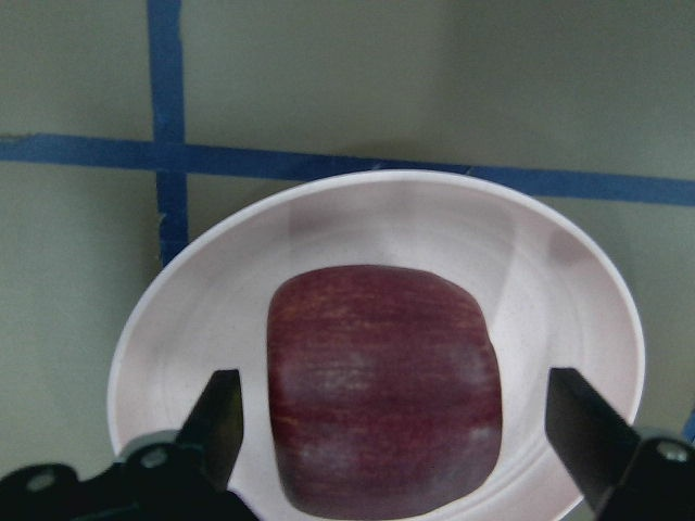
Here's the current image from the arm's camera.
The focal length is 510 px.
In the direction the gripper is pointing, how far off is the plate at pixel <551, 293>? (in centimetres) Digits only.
4.0

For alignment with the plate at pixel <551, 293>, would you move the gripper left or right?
right

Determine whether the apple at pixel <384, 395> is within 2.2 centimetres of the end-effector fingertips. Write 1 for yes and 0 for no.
0

